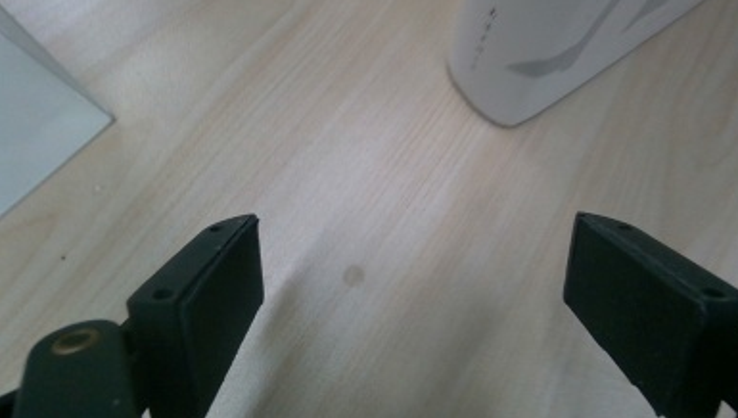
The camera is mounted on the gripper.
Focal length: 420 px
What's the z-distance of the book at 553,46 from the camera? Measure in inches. About 4.5 inches from the camera.
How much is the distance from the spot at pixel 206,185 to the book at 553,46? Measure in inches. Just about 4.3 inches.
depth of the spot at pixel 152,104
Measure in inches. 5.6 inches from the camera.
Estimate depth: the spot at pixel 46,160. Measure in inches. The depth is 5.2 inches.
